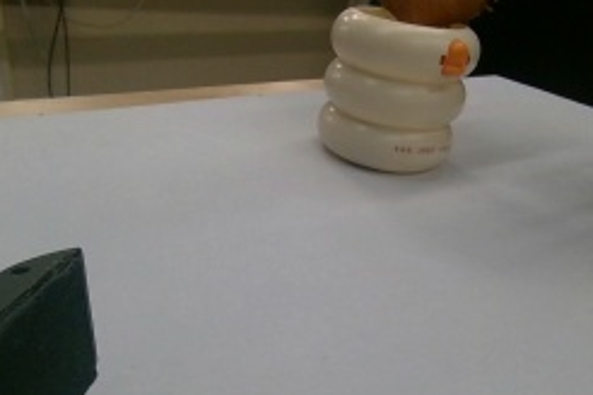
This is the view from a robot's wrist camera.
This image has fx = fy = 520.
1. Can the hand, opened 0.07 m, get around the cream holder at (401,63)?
No
